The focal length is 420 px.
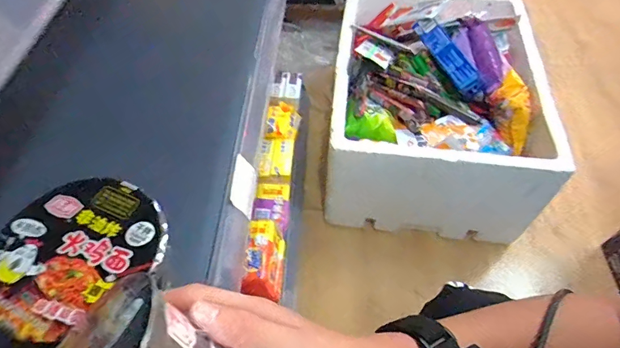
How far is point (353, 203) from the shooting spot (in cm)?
95.0

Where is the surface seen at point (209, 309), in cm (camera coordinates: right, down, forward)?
(-5.6, 7.5, 22.6)

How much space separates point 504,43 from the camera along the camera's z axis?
1032 millimetres

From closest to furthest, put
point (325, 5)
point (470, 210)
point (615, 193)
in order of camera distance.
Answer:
point (470, 210) → point (615, 193) → point (325, 5)

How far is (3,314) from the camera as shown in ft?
0.904

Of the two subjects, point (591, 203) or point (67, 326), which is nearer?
point (67, 326)

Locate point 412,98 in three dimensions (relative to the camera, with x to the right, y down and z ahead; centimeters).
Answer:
(21.7, -15.9, 89.6)

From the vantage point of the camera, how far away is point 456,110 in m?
0.927

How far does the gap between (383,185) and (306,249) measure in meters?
0.273

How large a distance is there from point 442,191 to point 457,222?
12.1 centimetres

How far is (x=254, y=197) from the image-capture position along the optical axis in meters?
0.804

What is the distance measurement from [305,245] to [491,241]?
43.3 cm

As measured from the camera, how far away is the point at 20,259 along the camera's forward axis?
302 millimetres

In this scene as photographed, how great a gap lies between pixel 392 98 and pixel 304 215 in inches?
13.33

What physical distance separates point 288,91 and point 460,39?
400 mm

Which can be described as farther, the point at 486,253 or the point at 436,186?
the point at 486,253

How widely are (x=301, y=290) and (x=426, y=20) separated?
27.82 inches

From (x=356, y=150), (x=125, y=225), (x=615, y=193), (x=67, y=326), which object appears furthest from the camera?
(x=615, y=193)

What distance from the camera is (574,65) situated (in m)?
1.650

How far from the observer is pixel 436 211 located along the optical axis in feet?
3.026

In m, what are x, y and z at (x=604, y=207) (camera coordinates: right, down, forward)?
(0.726, 0.083, 1.063)

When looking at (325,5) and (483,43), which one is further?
(325,5)

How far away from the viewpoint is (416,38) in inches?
40.16
